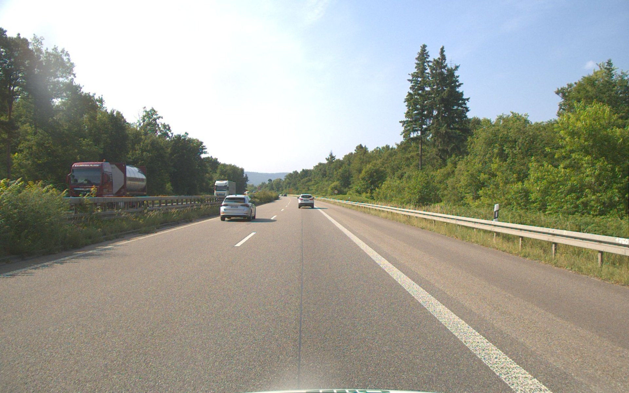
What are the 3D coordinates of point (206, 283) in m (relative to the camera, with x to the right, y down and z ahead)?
(-2.00, 1.52, 9.37)

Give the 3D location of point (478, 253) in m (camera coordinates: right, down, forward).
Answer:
(4.43, 1.59, 14.72)

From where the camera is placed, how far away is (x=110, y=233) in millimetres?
18029

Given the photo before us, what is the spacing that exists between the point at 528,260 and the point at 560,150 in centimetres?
980

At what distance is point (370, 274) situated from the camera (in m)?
10.5

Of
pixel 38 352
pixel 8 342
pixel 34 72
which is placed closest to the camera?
pixel 38 352

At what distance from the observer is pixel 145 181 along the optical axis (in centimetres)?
4943

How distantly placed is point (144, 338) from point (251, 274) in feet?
15.4

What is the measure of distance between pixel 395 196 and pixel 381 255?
53.1 m

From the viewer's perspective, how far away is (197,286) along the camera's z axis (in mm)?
9074

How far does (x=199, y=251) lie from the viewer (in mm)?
14454

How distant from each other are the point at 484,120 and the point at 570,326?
49902 mm

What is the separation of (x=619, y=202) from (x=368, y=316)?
16.1m

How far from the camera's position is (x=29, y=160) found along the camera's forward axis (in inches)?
2719

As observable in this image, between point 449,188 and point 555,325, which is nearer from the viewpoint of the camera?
point 555,325

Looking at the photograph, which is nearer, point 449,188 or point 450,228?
point 450,228

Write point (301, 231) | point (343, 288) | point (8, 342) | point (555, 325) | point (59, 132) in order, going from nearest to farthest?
1. point (8, 342)
2. point (555, 325)
3. point (343, 288)
4. point (301, 231)
5. point (59, 132)

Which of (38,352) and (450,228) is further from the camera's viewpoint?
(450,228)

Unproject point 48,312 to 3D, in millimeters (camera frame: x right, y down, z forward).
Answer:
(-3538, 1489, 6903)

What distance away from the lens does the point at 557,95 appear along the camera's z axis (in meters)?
71.2

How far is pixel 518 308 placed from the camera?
7.55 meters

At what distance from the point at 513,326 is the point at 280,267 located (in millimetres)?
6047

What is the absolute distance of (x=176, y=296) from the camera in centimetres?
807
